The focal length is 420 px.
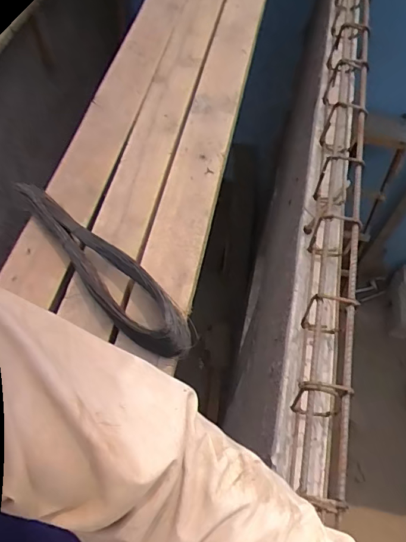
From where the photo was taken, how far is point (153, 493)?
274 millimetres

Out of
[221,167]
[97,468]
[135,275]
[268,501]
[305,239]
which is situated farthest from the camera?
[305,239]

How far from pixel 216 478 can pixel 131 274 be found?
50.3cm

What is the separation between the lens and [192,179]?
0.914 meters

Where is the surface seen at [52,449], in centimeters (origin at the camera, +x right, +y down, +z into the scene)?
(-8.5, 10.1, 24.0)

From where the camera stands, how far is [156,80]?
1.097 metres

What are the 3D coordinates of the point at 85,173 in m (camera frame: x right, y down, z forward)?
(-0.265, -0.219, 0.955)

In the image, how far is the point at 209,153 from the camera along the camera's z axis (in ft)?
3.109

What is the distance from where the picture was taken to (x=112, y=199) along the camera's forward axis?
91.3cm

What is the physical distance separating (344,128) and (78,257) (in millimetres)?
801

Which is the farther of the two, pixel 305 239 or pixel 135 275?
pixel 305 239

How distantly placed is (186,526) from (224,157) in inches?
30.98

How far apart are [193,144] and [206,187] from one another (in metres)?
0.137

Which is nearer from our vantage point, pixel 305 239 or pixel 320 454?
pixel 320 454

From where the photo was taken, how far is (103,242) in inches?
30.72

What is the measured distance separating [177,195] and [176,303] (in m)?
0.250

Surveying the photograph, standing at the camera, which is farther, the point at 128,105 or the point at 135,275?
the point at 128,105

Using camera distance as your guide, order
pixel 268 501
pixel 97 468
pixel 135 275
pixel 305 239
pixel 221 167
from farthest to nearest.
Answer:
pixel 305 239 > pixel 221 167 > pixel 135 275 > pixel 268 501 > pixel 97 468

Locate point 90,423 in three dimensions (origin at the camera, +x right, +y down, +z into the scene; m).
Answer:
(-0.063, 0.086, 0.239)

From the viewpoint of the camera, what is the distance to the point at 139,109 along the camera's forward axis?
100.3 centimetres

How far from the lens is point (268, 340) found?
1800 mm

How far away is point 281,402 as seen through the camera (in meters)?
0.839

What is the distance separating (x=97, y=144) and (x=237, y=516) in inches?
35.31
